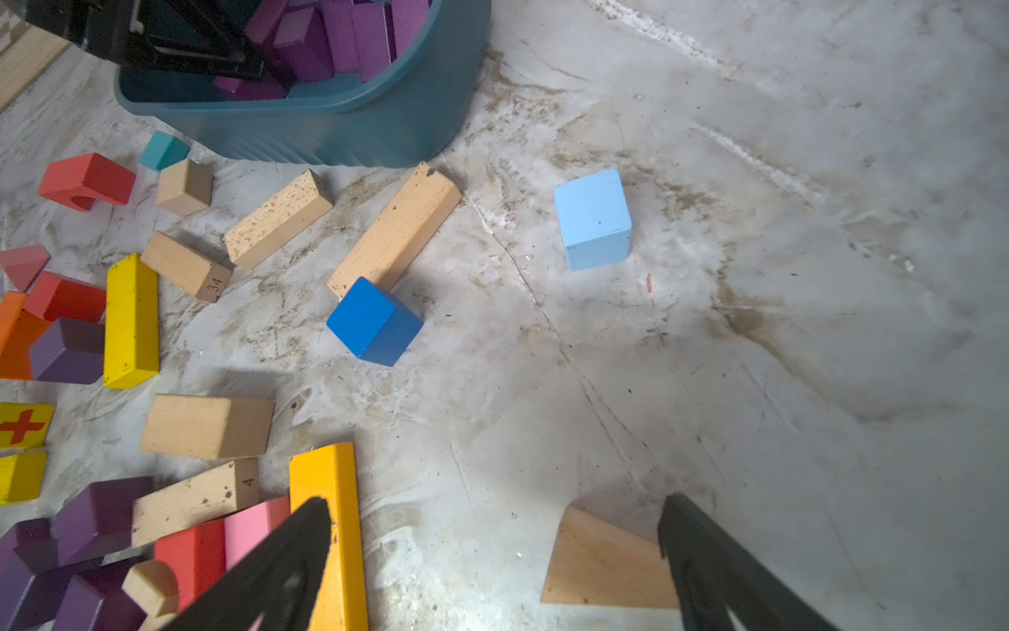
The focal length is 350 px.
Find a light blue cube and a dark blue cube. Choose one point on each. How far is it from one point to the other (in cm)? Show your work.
Light blue cube: at (594, 213), depth ≈ 15.4 cm
Dark blue cube: at (373, 323), depth ≈ 17.2 cm
Offset in the image plane ≈ 11.2 cm
Depth offset = 17.2 − 15.4 = 1.8 cm
Total distance = √(offset in the image plane² + depth offset²) = √(11.2² + 1.8²) = 11.3 cm
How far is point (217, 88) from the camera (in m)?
0.265
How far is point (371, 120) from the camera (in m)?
0.182
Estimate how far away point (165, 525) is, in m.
0.197
